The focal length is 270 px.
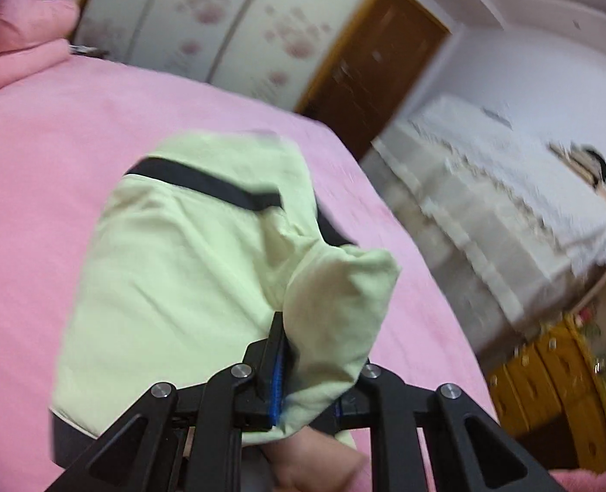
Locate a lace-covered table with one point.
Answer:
(509, 183)

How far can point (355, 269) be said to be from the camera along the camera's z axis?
0.071 m

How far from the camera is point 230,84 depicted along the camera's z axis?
1631 mm

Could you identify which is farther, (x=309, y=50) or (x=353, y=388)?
(x=309, y=50)

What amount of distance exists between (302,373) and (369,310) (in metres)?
0.033

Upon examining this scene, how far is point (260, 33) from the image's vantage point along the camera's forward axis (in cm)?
138.7

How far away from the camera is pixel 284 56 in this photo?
5.196ft

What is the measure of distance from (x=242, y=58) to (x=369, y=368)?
2018 mm

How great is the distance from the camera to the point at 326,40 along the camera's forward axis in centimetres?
155.8

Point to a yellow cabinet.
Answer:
[565,381]

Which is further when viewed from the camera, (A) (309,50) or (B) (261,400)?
(A) (309,50)

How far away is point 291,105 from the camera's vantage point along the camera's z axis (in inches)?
75.80

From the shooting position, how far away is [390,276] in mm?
73

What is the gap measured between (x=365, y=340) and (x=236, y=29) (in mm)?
1996

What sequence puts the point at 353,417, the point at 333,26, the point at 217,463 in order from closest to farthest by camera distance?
the point at 217,463, the point at 353,417, the point at 333,26

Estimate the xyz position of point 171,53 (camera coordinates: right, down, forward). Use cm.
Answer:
(-89.6, -130.3, 128.0)

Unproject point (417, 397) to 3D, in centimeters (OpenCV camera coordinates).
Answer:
(3.4, 4.5, 6.5)

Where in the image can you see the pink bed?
[34,157]

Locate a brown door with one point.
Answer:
(371, 53)

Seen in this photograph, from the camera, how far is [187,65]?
1.397 meters

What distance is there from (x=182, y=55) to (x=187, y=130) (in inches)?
57.41

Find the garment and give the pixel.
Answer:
[176,278]
